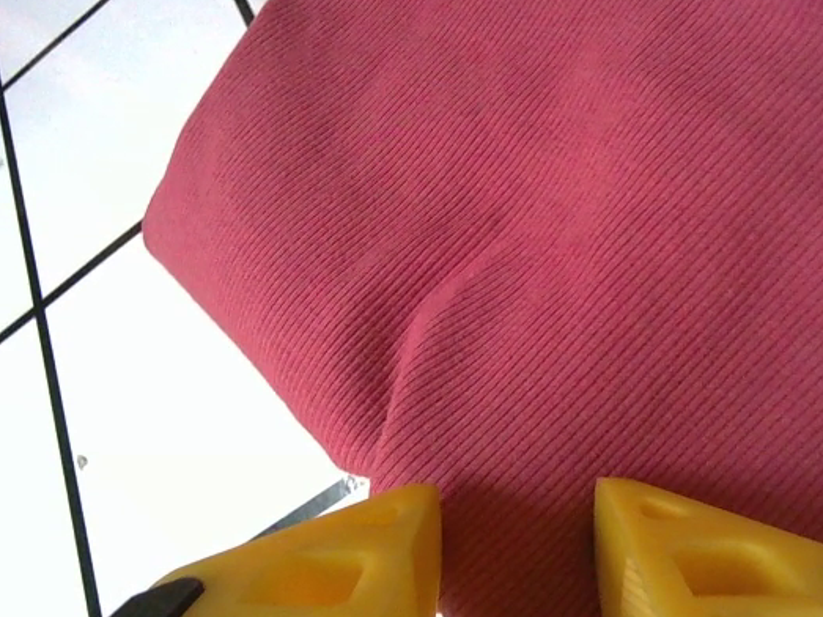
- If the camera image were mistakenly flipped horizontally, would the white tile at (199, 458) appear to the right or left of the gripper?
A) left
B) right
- B
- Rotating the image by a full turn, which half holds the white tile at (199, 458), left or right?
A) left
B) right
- A
